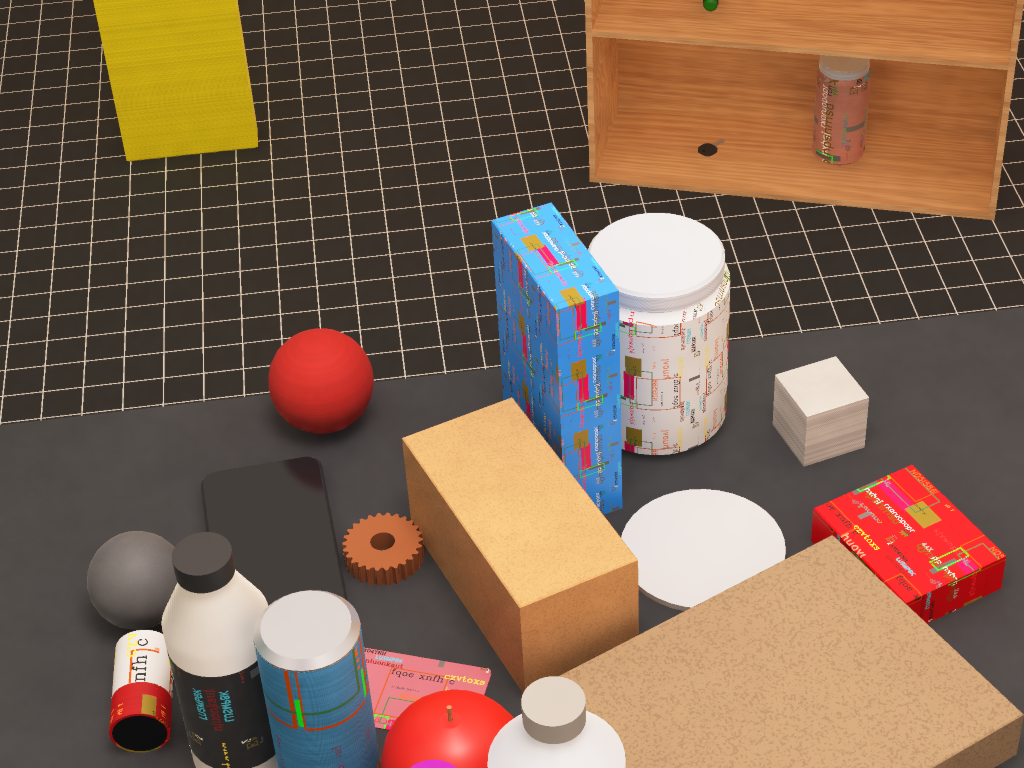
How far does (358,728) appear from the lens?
1.038 m

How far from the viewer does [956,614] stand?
1.172 meters

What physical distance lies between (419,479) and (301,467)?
116mm

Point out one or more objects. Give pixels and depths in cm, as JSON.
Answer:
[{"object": "jar", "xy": [668, 329], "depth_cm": 120.7}, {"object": "box", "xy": [521, 542], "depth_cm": 112.7}]

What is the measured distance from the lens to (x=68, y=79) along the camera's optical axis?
3.112m

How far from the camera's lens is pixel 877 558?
116.9cm

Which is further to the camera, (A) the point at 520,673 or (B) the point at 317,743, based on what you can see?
(A) the point at 520,673

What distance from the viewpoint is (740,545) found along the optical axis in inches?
47.84

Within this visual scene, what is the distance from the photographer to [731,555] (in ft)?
3.968

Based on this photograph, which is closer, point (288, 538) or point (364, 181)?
point (288, 538)

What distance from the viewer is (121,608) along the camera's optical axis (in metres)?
1.159

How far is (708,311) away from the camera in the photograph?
121.2 centimetres

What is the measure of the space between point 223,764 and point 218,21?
1868 mm

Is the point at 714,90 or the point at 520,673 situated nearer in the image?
the point at 520,673

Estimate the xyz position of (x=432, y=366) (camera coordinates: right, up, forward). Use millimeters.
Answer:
(-100, 22, 2573)

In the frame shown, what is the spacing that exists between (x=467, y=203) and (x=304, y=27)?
54.4 centimetres

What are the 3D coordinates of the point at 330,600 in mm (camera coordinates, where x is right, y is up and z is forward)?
(-90, -108, 1021)

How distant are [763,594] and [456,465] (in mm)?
189
